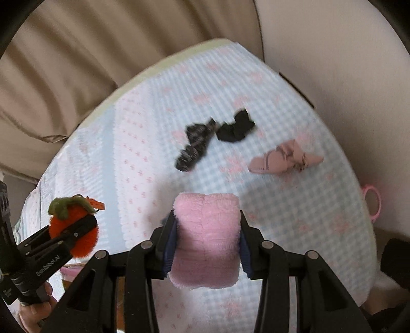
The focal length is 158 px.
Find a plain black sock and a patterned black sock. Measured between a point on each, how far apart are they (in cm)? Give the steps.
Plain black sock: at (235, 127), depth ~ 30.1 cm
Patterned black sock: at (196, 148), depth ~ 31.2 cm
Difference in the image plane ~ 9.1 cm
Depth difference = 31.2 - 30.1 = 1.1 cm
Total distance = sqrt(difference in the image plane**2 + depth difference**2) = sqrt(9.1**2 + 1.1**2) = 9.2 cm
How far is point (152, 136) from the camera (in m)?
0.40
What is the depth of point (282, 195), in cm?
25.7
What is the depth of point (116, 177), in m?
0.41
